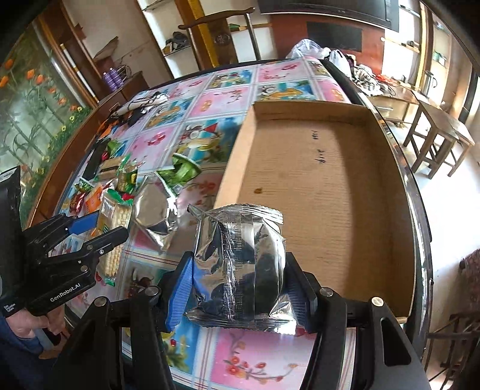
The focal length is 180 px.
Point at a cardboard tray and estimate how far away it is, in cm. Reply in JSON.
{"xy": [320, 163], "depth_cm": 22.4}
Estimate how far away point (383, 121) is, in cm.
25.8
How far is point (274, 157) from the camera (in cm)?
25.0
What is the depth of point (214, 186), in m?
0.26
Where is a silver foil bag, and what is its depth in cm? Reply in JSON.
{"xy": [239, 263], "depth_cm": 10.1}
